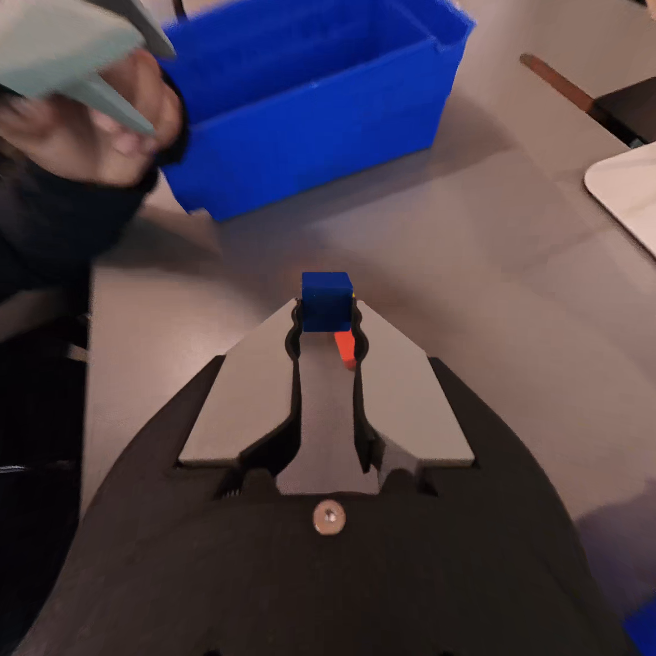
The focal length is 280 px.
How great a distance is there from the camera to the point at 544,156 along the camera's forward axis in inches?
11.32

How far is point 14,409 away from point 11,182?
0.763 ft

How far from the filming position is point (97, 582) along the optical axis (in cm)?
4.5

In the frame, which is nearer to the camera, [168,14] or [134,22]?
[134,22]

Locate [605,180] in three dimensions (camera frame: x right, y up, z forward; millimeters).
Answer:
(263, 140, 261)

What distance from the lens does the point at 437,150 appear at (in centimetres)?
31.3

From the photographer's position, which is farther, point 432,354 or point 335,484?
point 432,354

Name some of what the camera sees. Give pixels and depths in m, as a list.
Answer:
- orange cube (346,349): 0.212 m
- blue bin (312,142): 0.271 m
- blue cube (326,301): 0.138 m

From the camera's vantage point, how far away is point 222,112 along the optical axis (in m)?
0.39

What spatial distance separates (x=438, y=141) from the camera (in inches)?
12.53

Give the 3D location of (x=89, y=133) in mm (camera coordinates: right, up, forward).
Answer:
(-156, 128, 180)

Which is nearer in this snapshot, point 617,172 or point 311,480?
point 311,480

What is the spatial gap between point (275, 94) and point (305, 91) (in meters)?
0.22

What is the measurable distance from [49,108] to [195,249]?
160 millimetres

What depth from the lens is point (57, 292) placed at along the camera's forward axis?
1.293 ft

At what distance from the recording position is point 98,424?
24.5 cm

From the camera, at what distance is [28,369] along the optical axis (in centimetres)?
34.1

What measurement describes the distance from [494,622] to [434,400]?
4.5 centimetres
